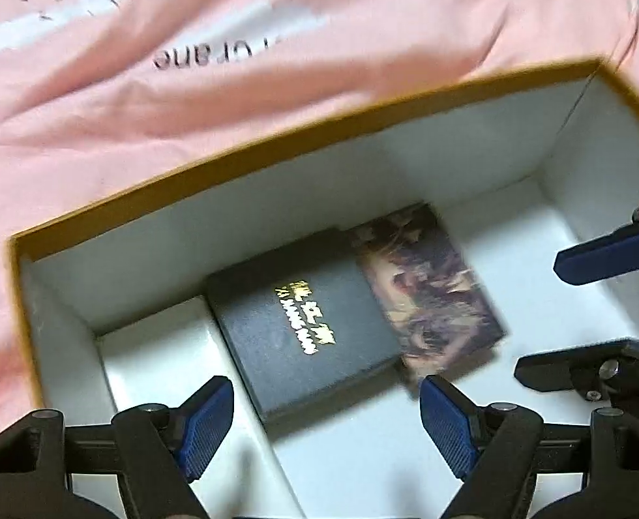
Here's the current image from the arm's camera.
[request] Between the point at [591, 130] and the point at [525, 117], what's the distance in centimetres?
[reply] 4.8 cm
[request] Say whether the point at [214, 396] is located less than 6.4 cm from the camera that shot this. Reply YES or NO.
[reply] NO
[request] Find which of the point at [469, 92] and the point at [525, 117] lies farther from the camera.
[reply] The point at [525, 117]
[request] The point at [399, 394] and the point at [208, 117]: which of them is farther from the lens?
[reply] The point at [208, 117]
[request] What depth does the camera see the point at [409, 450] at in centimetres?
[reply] 22.6 cm
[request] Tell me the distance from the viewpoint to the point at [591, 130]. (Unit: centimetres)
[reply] 24.3 cm
